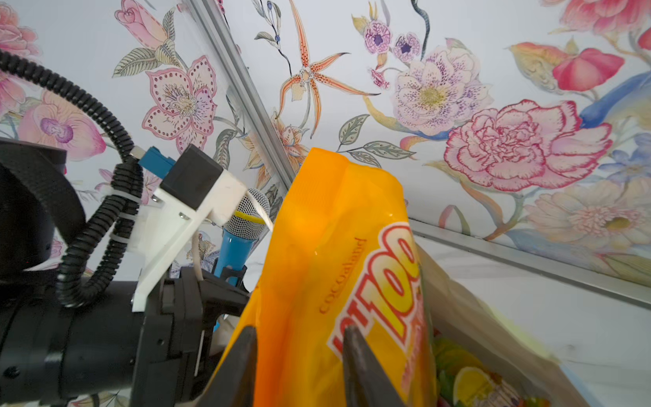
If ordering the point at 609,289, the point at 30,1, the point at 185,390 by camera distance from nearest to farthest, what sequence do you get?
the point at 185,390 → the point at 30,1 → the point at 609,289

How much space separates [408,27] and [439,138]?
0.493 feet

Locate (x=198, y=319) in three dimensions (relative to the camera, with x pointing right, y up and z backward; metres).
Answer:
(-0.069, -0.059, -0.137)

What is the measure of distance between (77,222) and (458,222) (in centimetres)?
51.3

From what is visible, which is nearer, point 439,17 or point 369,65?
point 439,17

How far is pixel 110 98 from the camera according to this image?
0.35 meters

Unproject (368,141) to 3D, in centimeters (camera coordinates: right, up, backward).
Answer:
(7.3, 10.4, -47.1)

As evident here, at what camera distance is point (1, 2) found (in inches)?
9.94

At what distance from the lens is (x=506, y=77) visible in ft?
1.01

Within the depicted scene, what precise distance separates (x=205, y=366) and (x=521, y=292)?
1.357 ft

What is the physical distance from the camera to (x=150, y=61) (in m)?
0.38

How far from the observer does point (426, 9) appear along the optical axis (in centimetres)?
29.5

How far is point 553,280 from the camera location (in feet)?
1.31

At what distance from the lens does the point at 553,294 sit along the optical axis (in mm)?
386

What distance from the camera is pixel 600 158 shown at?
1.049 feet

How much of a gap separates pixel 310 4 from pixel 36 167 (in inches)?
14.30

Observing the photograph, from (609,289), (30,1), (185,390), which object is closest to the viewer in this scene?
(185,390)

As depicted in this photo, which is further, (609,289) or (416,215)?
(416,215)

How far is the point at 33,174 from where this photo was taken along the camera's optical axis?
9.8 centimetres

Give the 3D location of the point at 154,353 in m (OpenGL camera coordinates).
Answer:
(-0.086, -0.070, -0.126)

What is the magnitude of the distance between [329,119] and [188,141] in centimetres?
26.7

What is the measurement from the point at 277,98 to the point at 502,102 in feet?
1.21

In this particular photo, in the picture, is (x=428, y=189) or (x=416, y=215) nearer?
(x=428, y=189)
